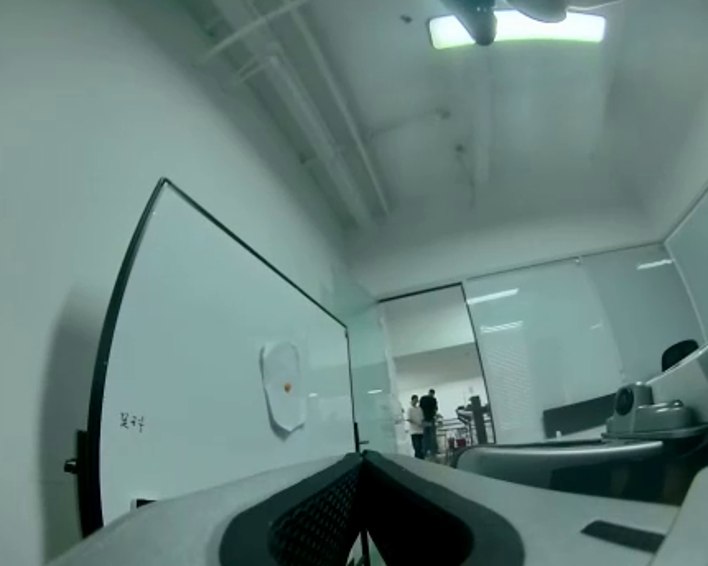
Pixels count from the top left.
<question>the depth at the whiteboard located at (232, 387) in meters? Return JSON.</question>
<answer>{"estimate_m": 0.55}</answer>
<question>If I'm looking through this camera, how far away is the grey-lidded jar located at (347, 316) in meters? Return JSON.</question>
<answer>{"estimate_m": null}</answer>
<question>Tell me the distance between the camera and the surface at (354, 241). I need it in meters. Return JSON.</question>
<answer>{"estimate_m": 3.09}</answer>
